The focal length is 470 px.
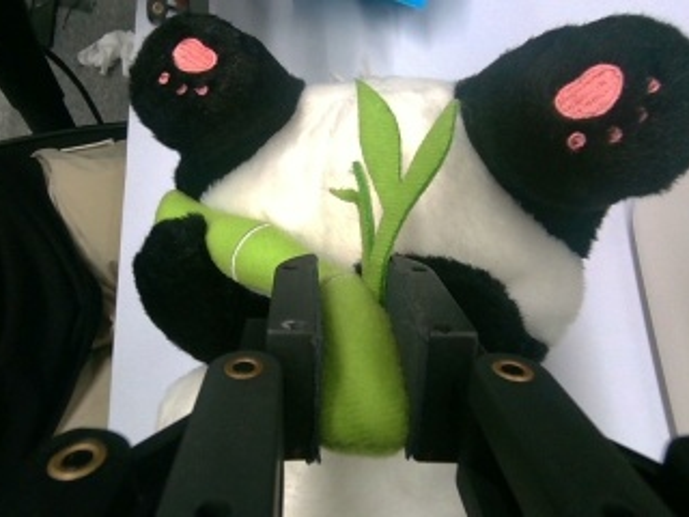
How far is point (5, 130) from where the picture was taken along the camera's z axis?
1.05m

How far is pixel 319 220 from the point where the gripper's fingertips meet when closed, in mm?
35

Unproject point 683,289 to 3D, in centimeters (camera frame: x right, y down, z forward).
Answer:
(16.4, 1.5, 24.2)

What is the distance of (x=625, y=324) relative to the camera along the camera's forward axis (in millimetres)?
274

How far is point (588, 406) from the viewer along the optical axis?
0.26 metres

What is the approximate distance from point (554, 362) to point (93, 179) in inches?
15.54

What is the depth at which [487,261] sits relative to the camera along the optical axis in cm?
13.9

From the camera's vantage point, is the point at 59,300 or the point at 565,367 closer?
the point at 565,367

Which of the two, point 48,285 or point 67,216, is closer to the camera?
point 48,285

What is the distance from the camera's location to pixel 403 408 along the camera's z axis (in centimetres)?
8.5

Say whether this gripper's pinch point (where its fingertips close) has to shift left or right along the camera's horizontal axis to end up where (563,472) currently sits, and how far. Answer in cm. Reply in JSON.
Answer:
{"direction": "right", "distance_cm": 2.6}

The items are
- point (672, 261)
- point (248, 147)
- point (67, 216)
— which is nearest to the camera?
point (248, 147)

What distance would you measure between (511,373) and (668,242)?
0.23m

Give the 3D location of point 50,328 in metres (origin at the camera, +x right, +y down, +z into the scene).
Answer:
(-0.236, 0.056, 0.354)

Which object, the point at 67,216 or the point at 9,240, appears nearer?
the point at 9,240

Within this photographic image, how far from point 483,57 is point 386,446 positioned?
12.38 inches

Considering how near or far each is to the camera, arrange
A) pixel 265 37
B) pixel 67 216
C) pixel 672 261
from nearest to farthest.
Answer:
pixel 672 261
pixel 265 37
pixel 67 216

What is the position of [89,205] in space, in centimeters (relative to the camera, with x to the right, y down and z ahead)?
(-22.9, -4.7, 40.0)

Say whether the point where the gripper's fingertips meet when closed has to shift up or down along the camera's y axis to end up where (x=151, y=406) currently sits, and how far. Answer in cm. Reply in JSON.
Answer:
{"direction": "down", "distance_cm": 7.6}

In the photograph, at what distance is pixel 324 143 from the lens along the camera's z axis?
0.15m

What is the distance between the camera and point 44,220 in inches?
14.97

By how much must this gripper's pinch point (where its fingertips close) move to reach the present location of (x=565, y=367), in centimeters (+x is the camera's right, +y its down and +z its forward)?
(12.1, 5.3, 15.4)

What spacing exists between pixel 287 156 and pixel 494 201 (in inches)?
2.56

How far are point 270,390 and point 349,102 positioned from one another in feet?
0.39

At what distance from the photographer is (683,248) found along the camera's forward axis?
0.24 meters

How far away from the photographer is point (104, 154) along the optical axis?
16.93 inches

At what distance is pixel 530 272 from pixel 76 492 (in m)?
0.13
